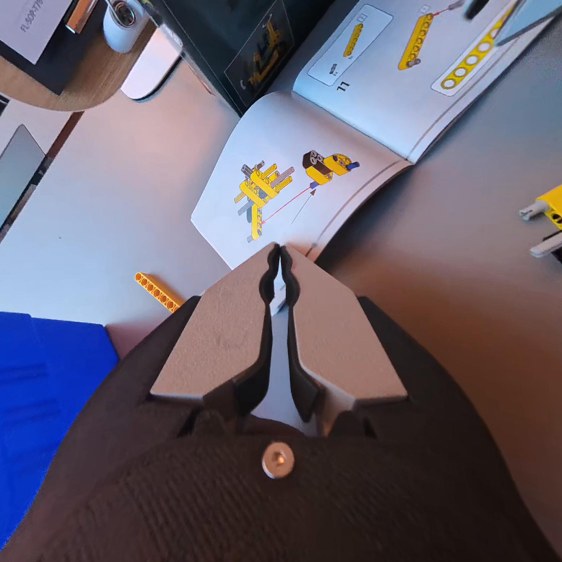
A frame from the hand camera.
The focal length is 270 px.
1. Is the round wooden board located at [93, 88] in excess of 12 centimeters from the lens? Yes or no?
yes
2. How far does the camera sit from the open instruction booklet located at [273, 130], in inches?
I'd estimate 6.3 inches.
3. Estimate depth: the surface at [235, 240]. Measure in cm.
17.6 centimeters or so.
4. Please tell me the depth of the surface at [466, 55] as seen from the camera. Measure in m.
It's roughly 0.139 meters from the lens.
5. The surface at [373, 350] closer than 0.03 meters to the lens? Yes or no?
no
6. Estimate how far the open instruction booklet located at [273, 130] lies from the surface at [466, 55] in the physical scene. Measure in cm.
10.9 centimeters
